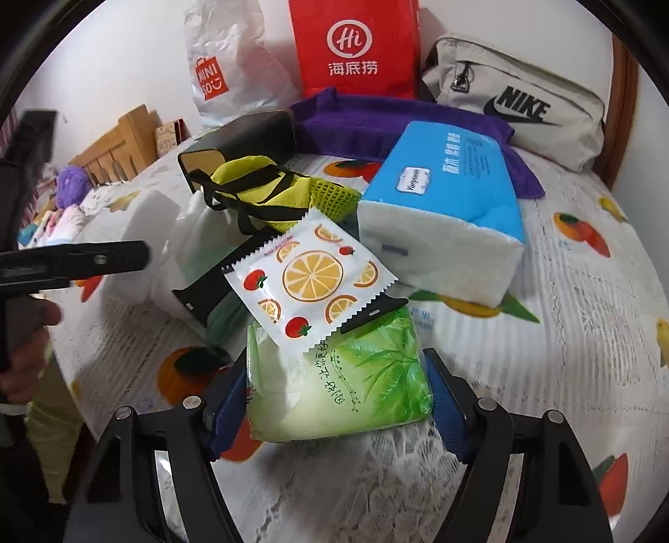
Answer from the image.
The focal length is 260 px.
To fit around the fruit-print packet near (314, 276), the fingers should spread 2.4 inches.
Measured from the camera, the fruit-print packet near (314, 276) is 4.6 inches away.
